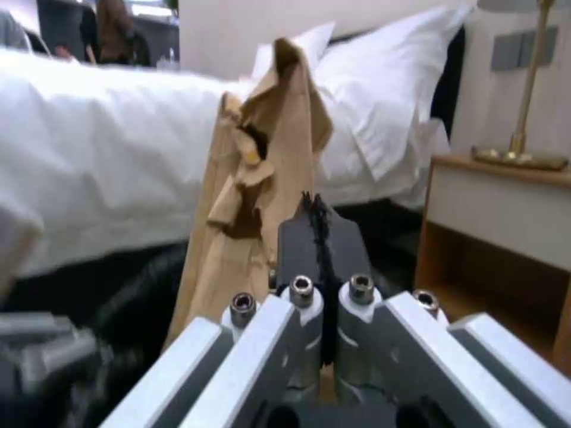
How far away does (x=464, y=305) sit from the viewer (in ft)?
3.242

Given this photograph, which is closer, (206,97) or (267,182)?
(267,182)

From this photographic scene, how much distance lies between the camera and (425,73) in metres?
1.092

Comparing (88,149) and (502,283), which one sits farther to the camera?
(502,283)

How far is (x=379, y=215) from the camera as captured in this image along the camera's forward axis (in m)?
1.012

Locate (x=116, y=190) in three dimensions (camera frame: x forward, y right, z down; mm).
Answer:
(485, -286, -31)

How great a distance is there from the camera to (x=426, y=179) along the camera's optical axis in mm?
998

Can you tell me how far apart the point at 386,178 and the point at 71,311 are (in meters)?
0.777

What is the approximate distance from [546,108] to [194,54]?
9.183ft

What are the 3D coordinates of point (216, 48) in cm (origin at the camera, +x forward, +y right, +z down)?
(290.6, -69.9, -126.1)

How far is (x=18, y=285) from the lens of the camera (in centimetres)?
46.8

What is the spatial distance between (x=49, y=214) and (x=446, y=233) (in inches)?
44.87

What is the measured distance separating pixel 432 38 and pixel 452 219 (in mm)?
571

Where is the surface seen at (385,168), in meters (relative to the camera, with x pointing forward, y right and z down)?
(0.791, 0.271, -0.096)

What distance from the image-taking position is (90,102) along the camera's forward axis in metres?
0.462

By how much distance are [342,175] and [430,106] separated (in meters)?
0.538

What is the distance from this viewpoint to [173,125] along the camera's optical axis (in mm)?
532

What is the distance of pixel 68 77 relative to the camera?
468 millimetres

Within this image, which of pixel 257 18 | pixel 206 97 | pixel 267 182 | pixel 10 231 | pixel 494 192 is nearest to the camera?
pixel 267 182

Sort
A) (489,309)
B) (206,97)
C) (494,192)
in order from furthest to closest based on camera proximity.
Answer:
1. (489,309)
2. (494,192)
3. (206,97)

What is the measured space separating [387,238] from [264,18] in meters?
1.837

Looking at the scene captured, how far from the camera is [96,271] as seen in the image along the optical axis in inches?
20.92

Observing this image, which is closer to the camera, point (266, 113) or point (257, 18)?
point (266, 113)
